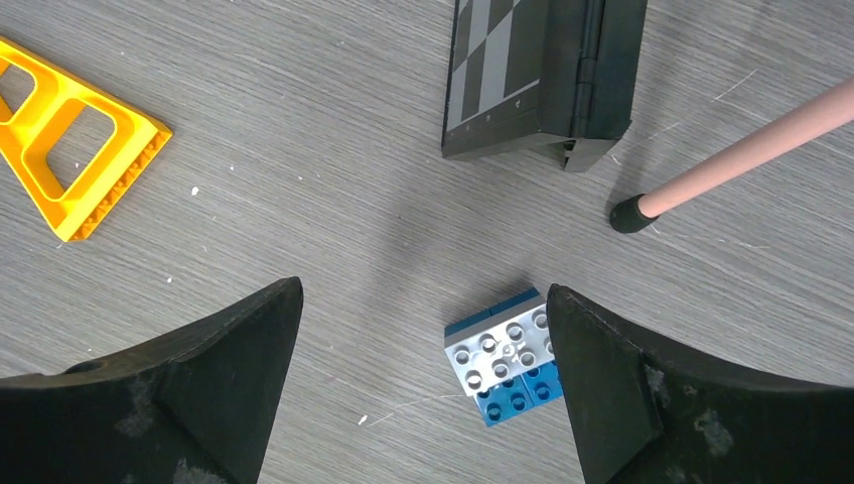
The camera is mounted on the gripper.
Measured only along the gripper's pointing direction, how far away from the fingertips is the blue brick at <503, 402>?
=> 0.5 inches
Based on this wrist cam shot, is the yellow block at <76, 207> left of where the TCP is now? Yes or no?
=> yes
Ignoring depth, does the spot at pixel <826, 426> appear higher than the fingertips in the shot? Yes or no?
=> no
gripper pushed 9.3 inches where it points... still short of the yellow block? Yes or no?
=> no
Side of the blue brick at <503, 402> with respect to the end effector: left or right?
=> right
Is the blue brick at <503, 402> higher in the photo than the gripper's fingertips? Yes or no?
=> no
